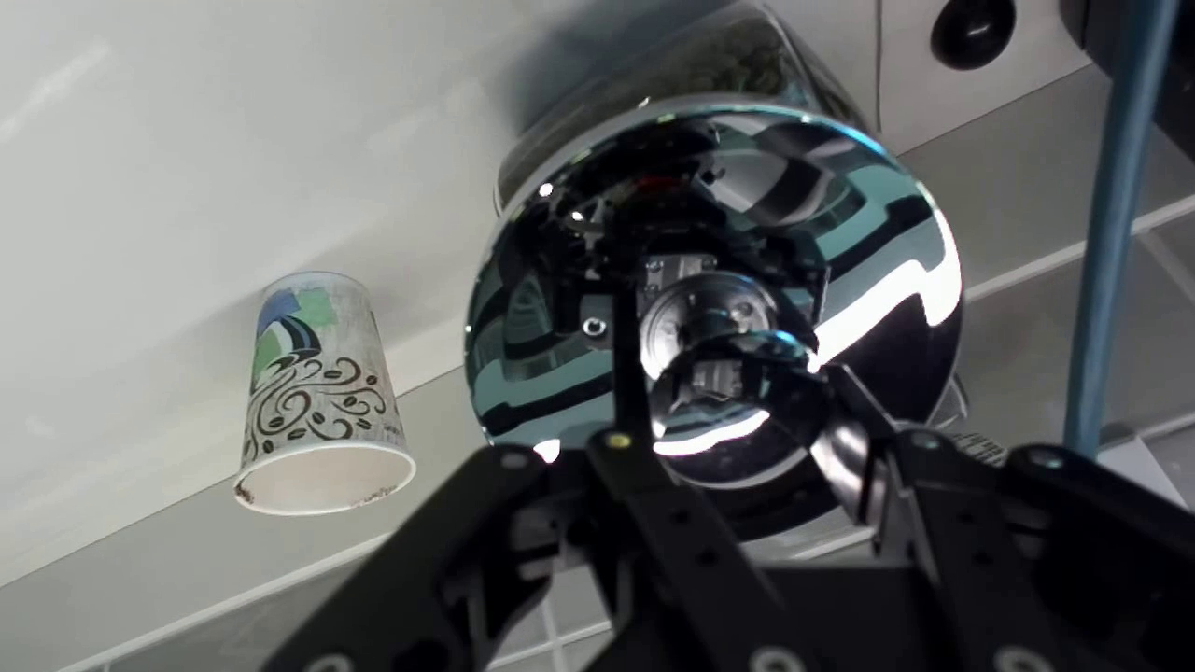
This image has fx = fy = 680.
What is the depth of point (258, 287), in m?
0.38
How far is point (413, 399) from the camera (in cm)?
52.0
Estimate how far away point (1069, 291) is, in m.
0.39
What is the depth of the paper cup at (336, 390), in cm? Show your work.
Real size: about 13.1 cm
Edge pixels: (320, 512), (352, 279)
Size in pixels = sqrt((352 - 320)^2 + (512 - 279)^2) = 235 px
Depth = focal length * real size / size in pixels = 680 * 13.1 / 235 = 37.9 cm
